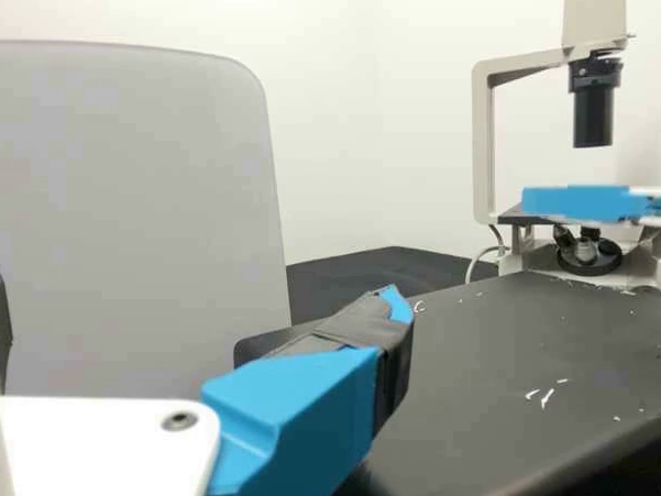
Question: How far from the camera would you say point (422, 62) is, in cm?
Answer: 117.4 cm

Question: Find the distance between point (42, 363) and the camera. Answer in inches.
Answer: 13.1 in

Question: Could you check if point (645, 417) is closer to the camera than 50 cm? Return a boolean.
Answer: true

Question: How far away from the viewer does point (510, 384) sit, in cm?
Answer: 27.0 cm

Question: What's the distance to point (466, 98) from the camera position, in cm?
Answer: 109.3 cm

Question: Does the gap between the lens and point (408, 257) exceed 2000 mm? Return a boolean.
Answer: false

